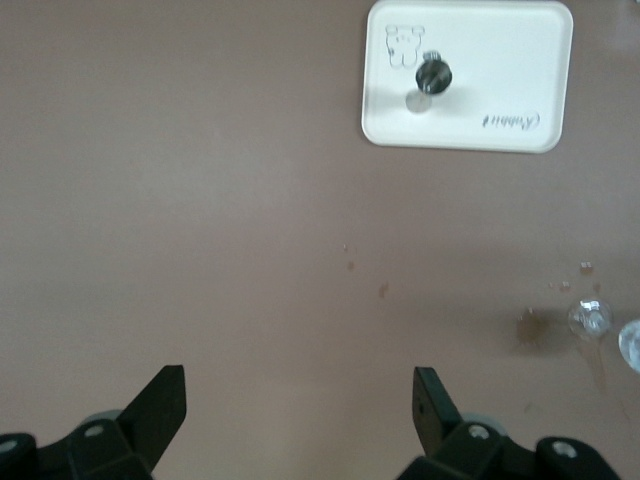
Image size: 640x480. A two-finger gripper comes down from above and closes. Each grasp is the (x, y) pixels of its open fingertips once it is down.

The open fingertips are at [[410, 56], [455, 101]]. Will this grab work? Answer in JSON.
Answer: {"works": true}

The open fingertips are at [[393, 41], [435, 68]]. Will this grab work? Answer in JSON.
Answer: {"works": false, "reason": "finger_hits_object"}

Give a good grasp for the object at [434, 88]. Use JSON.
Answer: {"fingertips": [[410, 67], [451, 95]]}

